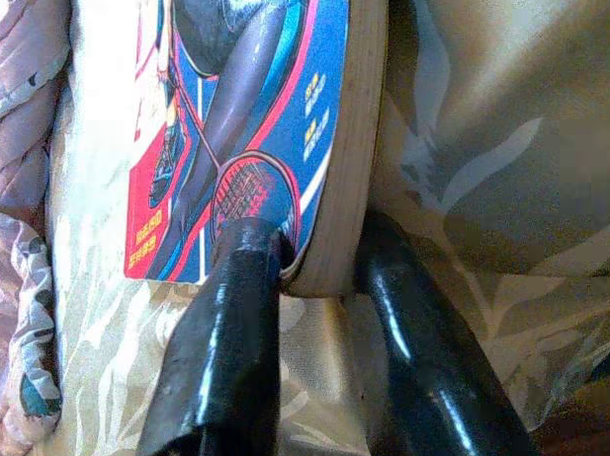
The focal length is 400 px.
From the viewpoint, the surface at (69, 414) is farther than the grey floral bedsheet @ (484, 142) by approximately 21.5 cm.
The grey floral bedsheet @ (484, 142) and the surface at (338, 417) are 7.5 cm apart.
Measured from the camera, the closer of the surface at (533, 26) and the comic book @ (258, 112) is the surface at (533, 26).
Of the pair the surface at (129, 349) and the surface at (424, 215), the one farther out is the surface at (129, 349).
